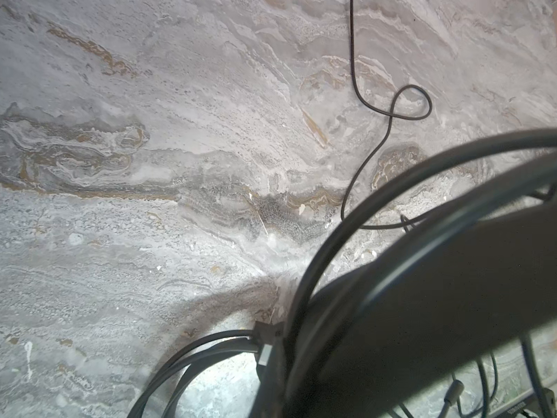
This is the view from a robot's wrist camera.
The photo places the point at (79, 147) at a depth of 22cm.
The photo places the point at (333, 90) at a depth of 30cm.
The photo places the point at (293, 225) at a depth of 27cm.
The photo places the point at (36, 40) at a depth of 22cm.
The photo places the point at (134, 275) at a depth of 23cm.
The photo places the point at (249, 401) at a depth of 25cm.
